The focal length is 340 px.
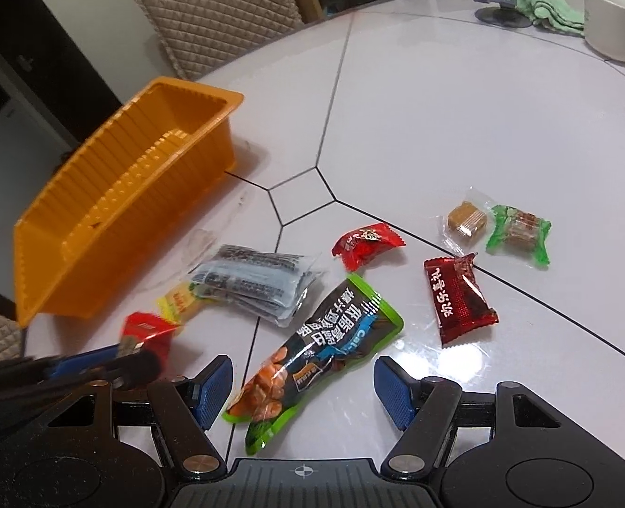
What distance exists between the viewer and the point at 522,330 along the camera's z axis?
0.172 meters

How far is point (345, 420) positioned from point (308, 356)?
0.043m

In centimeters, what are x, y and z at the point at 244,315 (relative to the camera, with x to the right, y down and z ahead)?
(-4.7, 4.2, 23.5)

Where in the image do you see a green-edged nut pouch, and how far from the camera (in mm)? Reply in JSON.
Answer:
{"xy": [318, 353], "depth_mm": 179}

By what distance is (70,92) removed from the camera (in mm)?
2175

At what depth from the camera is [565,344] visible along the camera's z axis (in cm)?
15.8

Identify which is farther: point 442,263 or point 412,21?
point 412,21

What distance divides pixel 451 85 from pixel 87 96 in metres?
3.032

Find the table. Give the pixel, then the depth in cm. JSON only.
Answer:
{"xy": [468, 109], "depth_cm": 27.8}

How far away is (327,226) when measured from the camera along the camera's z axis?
0.254 meters

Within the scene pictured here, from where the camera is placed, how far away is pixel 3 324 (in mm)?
657

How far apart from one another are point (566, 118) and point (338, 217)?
23.7 cm

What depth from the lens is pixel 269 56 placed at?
462mm

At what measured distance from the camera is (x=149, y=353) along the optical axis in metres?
0.184

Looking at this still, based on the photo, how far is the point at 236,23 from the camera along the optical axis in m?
0.907

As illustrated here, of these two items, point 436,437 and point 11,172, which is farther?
point 11,172

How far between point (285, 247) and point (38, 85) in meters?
3.209

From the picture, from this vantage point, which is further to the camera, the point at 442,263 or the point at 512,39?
the point at 512,39

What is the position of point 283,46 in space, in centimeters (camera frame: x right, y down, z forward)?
(-4.2, -32.1, 47.1)
